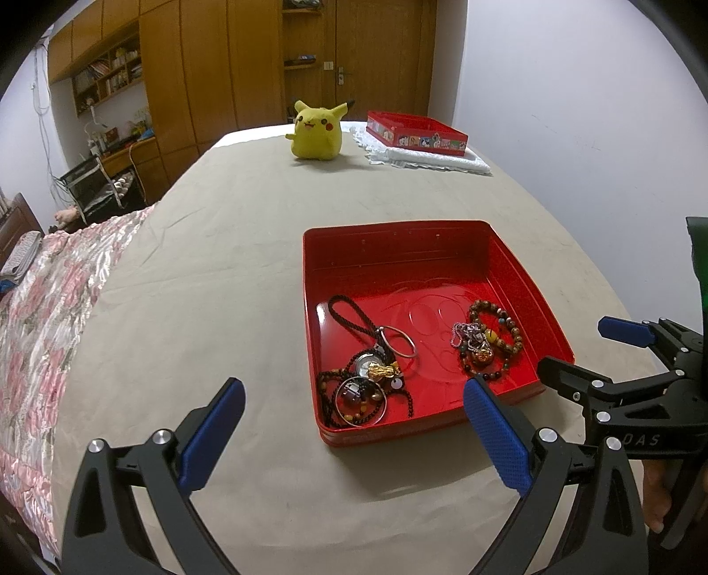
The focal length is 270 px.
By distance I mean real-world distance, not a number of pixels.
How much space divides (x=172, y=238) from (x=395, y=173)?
0.49 metres

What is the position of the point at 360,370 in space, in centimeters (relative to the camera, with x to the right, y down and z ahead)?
(0.7, 6.8, 25.7)

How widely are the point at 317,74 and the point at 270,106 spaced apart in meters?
0.50

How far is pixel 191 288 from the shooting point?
0.33m

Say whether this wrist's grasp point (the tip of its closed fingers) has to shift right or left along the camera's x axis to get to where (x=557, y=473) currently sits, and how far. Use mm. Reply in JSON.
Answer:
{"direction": "right", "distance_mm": 56}

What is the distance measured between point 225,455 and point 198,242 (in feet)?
1.12

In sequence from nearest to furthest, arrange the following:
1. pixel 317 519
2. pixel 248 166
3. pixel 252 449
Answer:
pixel 317 519 < pixel 252 449 < pixel 248 166

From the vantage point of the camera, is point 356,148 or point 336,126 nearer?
point 336,126

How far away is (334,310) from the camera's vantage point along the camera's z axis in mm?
316

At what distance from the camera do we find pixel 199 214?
17.92 inches

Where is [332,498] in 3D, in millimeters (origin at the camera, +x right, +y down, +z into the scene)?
(-18, 165, 183)

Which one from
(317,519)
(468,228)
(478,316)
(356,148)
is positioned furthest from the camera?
(356,148)

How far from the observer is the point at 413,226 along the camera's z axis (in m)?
0.33

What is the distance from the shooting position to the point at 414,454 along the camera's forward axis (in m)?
0.21

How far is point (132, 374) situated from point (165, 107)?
2.23 meters

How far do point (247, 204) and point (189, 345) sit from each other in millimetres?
308

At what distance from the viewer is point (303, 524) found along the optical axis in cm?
16.6

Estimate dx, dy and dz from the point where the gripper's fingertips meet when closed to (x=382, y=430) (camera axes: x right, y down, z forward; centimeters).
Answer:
(2.1, 5.8, 4.9)

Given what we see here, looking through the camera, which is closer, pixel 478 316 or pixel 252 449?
pixel 252 449

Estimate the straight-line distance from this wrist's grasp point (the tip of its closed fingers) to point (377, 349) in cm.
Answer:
13.7

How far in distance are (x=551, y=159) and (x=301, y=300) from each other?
1.37m

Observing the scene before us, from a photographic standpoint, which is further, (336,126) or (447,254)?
(336,126)

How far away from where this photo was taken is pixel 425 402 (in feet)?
0.81

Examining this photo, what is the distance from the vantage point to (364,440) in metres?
0.20

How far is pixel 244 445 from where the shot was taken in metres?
0.21

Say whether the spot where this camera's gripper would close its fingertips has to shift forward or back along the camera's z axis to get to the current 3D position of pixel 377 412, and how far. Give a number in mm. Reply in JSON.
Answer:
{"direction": "forward", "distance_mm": 108}

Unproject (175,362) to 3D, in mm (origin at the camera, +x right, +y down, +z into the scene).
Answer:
(-205, 70, 257)
